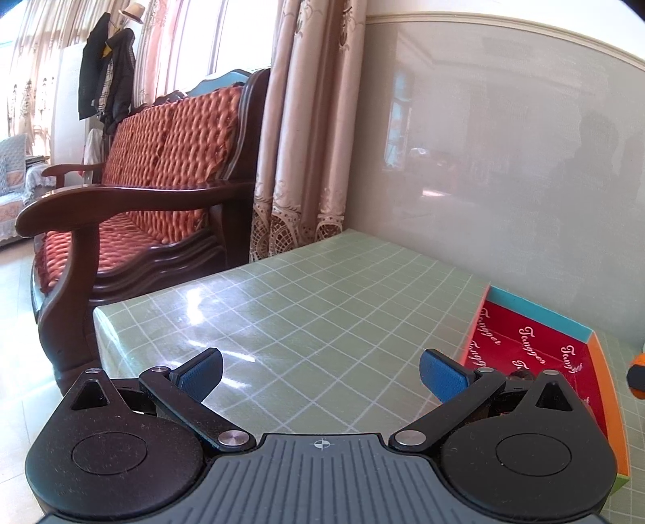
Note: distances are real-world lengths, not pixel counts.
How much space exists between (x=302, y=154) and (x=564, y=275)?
593mm

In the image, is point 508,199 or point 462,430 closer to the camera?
point 462,430

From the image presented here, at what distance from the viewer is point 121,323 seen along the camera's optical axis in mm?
264

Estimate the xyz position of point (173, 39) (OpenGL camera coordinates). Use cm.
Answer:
(-89.8, 144.5, -121.8)

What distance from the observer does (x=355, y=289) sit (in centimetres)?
40.9

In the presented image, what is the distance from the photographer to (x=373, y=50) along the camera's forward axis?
0.554 meters

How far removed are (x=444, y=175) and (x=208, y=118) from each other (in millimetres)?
674

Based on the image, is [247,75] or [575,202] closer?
[575,202]

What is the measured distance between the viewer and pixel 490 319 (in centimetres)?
34.3

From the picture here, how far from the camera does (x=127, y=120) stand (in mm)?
1307

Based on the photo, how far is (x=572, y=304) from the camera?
439mm

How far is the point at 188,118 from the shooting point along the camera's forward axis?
83.5 centimetres

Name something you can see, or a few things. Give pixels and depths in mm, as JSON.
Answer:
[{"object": "green gridded tablecloth", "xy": [322, 306], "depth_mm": 359}]

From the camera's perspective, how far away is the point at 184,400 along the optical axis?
0.074 metres

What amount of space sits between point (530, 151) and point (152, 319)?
653 mm

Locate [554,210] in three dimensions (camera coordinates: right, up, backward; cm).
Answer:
(43.3, 12.8, -42.9)

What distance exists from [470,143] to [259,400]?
0.572 meters

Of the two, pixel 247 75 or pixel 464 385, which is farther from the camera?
pixel 247 75
